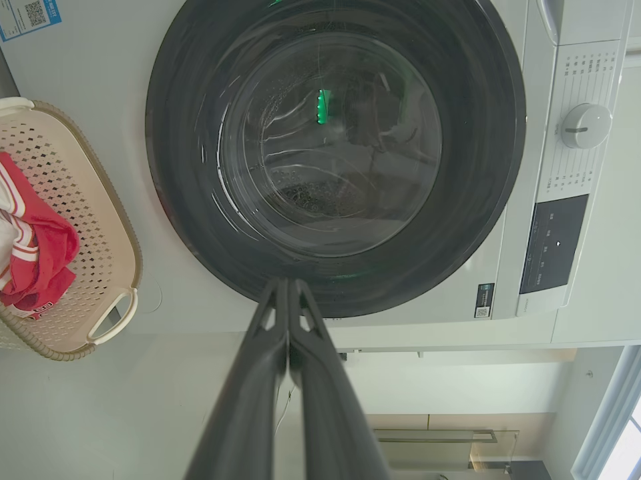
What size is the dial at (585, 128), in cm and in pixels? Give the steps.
Actual size: about 5.7 cm
Edge pixels: (582, 149), (589, 103)
Size in pixels = sqrt((589 - 582)^2 + (149 - 103)^2) = 47 px
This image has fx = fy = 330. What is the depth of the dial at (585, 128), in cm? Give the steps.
Depth = focal length * actual size / size in pixels = 330 * 5.7 / 47 = 40.0 cm
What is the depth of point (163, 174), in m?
0.449
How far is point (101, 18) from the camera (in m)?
0.400
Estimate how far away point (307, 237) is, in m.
0.513
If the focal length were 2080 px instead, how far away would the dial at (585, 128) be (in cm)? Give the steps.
Depth = focal length * actual size / size in pixels = 2080 * 5.7 / 47 = 252.3 cm
